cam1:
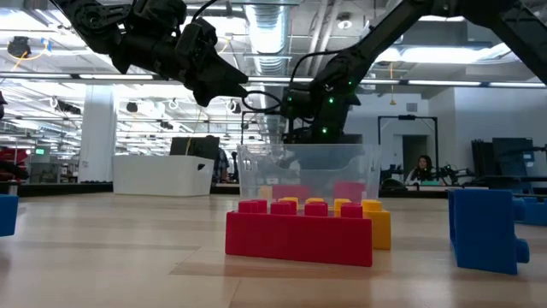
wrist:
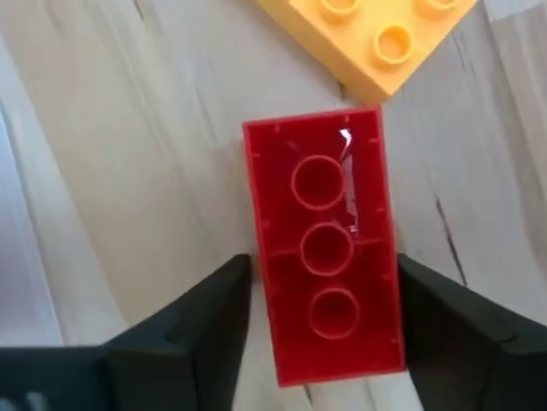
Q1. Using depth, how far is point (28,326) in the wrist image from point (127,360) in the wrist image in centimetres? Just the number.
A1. 10.3

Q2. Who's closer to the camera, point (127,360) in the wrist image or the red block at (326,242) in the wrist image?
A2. point (127,360) in the wrist image

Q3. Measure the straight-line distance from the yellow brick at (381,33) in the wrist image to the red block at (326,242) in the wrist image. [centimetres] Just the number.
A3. 5.2

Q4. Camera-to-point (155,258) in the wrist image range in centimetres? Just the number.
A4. 11.6

